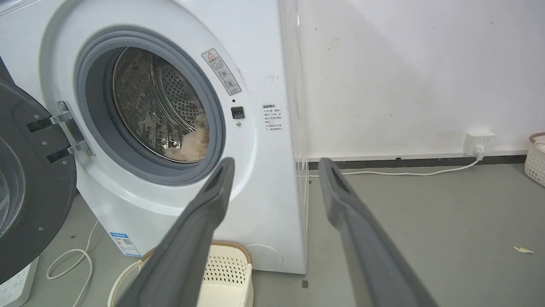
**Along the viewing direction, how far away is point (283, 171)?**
40.4 cm

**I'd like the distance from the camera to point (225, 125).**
40.9 cm

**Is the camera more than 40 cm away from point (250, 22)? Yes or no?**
no

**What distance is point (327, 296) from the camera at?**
52.6 cm

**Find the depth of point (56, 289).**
64.1 cm

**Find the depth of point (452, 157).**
84.8 cm

